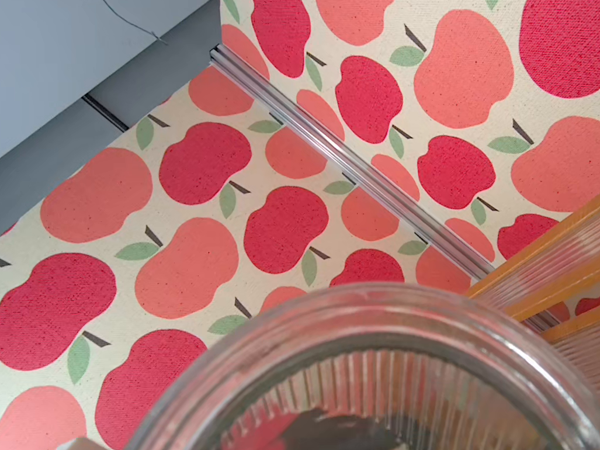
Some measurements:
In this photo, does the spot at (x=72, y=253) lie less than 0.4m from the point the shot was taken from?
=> No.
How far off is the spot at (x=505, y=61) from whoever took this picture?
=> Approx. 0.481m.
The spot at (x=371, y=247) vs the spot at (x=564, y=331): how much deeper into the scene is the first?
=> Approx. 0.356m.
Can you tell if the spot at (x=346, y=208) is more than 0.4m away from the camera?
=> Yes.
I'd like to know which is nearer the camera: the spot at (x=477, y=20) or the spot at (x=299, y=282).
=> The spot at (x=477, y=20).
